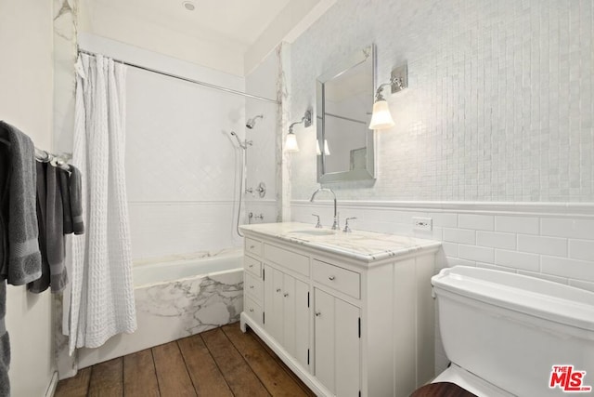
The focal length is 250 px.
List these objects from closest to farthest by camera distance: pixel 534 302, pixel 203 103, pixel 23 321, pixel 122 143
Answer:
pixel 534 302, pixel 23 321, pixel 122 143, pixel 203 103

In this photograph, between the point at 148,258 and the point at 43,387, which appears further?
the point at 148,258

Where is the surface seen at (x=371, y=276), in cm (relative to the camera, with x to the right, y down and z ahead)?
(30, 32, 103)

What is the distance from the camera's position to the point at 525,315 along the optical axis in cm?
80

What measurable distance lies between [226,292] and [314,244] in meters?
1.25

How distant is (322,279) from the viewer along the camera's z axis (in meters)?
1.25

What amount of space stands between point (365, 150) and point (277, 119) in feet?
3.77

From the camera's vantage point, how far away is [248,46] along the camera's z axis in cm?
310

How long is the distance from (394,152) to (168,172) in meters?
2.30

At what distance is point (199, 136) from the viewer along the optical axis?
114 inches

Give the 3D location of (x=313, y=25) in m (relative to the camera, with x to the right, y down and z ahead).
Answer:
(0.14, -1.48, 2.17)

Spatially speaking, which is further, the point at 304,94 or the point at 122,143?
the point at 304,94

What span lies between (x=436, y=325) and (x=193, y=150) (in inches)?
107

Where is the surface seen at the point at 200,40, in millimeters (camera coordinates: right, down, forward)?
(-1106, -1799, 2896)

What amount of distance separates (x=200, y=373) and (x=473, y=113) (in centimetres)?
208

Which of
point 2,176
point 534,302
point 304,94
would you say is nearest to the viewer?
point 2,176

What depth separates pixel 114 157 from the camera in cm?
175

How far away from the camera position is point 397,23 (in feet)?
4.95

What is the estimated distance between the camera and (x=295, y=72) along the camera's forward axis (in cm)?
240

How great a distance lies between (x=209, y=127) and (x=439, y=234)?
2.61 metres

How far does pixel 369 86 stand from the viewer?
65.8 inches

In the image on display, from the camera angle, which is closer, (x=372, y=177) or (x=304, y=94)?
(x=372, y=177)

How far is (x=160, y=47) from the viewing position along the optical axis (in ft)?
8.80
